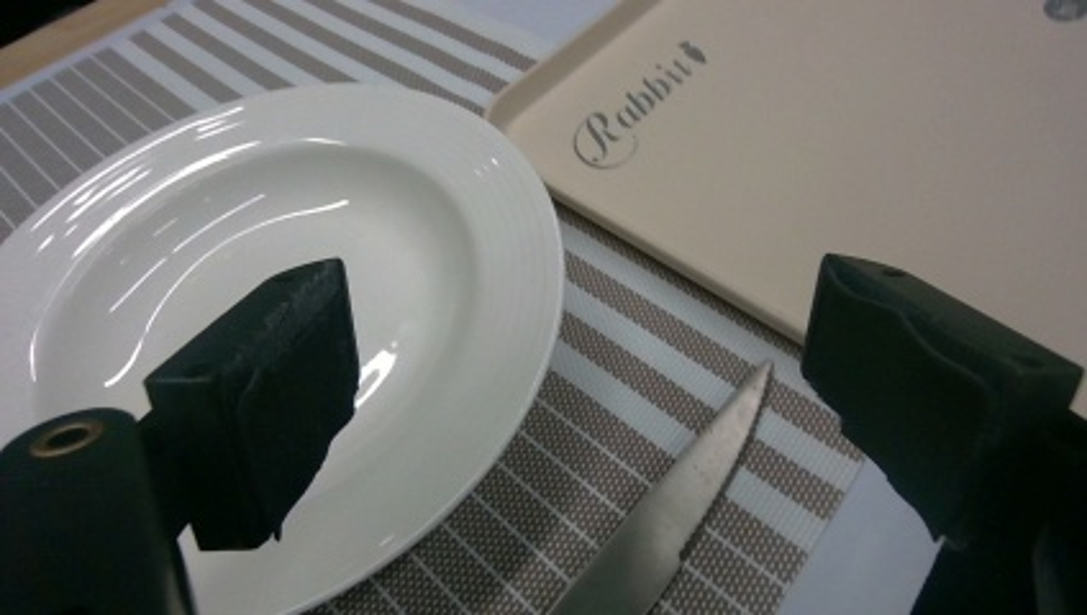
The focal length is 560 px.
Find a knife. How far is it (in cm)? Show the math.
Position in the image: (624, 580)
Edges: (656, 484), (702, 521)
Size in pixels = √((702 − 656)² + (521 − 484)²) = 59 px
True size ≈ 1.7 cm
Depth = focal length × true size ÷ size in pixels = 560 × 1.7 ÷ 59 = 16.1 cm
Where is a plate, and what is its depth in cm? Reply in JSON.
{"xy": [360, 172], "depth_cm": 23.6}
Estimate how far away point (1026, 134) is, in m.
0.244
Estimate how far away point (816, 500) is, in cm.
17.1
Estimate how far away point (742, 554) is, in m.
0.164
